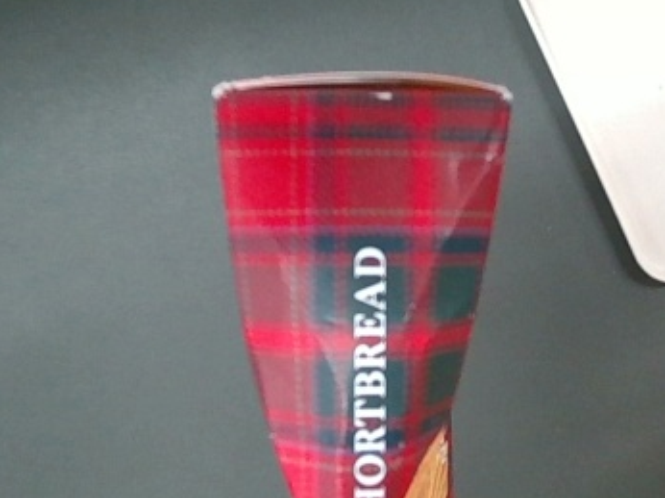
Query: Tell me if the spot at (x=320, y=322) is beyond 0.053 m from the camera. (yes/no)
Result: yes
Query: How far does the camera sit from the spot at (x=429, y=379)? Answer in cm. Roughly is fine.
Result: 11 cm
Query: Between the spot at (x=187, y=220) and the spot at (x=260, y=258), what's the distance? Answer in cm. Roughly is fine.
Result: 42 cm
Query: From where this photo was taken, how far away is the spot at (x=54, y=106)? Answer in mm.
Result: 515 mm
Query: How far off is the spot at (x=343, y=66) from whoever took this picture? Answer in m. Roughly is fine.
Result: 0.51 m
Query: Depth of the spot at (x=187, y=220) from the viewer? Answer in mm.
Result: 526 mm
